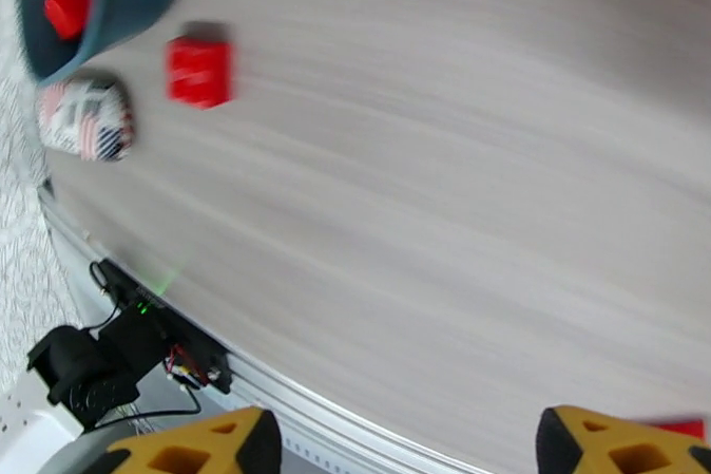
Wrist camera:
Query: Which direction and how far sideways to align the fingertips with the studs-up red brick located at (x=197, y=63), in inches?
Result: left 4.4
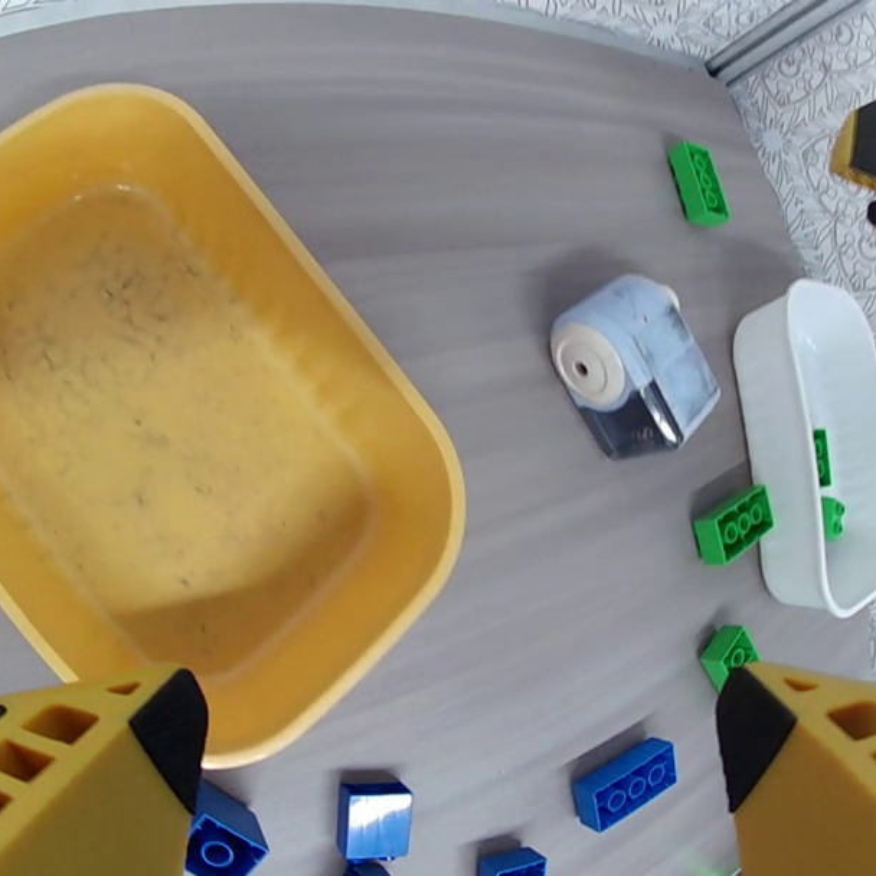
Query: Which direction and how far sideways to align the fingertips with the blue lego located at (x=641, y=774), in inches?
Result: right 4.5
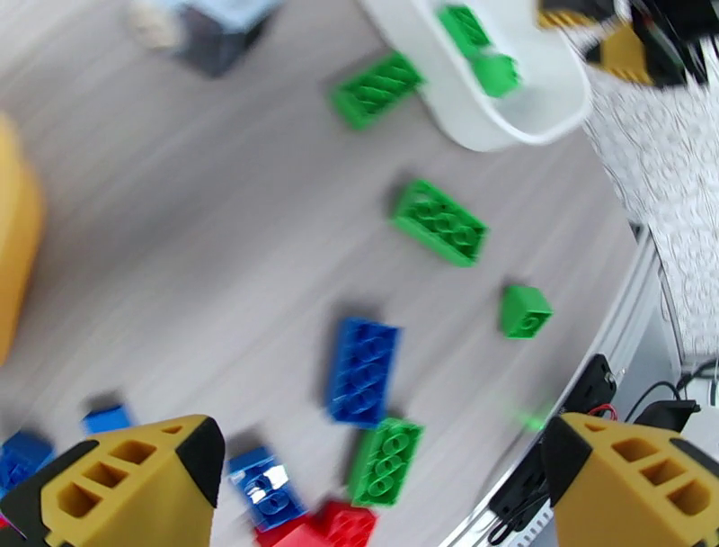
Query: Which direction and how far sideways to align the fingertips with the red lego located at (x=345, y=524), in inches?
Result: left 0.8
